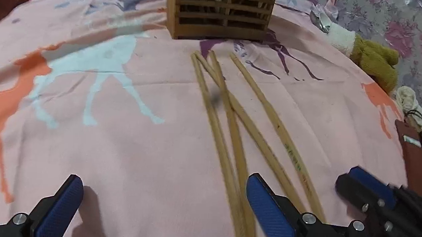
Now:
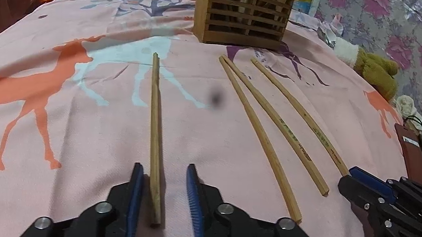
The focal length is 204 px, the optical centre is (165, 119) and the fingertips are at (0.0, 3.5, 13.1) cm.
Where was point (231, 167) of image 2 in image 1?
[182, 199]
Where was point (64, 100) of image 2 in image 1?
[17, 124]
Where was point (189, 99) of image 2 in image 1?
[145, 113]
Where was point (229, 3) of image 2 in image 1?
out of view
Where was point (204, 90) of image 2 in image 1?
[165, 100]
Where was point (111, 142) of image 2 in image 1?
[58, 172]
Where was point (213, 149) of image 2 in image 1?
[164, 177]
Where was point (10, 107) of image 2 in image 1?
out of view
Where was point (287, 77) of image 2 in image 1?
[271, 74]
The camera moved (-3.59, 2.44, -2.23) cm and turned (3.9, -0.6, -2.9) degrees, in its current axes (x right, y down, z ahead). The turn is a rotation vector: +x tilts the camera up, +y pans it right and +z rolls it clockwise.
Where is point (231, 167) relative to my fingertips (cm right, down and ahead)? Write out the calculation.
Match in image 1: (182, 199)
Lens distortion: small
Corrected for the turn = (182, 199) rotated by (-3.9, 0.6, 2.9) degrees = (180, 216)
Parallax in x = 180 − 231 = -51 px
Pixels from centre = 180 − 165 = 15 px
Depth = (focal length × move right − pixels from centre × move ahead) ÷ parallax = (204 × (-3.59) − 15 × (-2.23)) ÷ (-51) = (-732.36 − (-33.45)) ÷ (-51) = -698.91 ÷ (-51) = 13.7 cm
Right of the camera ≈ 4.7 cm
Down from the camera ≈ 3.4 cm
From the fingertips = (right, down, depth) − fingertips = (4.7, 3.4, 13.7) − (0.0, 3.5, 13.1) = (4.7, -0.1, 0.6) cm
If I closed now, would that point be between the fingertips? maybe
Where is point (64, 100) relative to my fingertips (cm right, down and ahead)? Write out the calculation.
Match in image 1: (17, 124)
Lens distortion: too large to triangulate
Depth by eye ≈ 17.0 cm
Right of the camera ≈ -9.3 cm
Down from the camera ≈ -1.7 cm
From the fingertips = (right, down, depth) − fingertips = (-9.3, -1.7, 17.0) − (0.0, 3.5, 13.1) = (-9.3, -5.2, 3.9) cm
If I closed now, would that point be between the fingertips? no
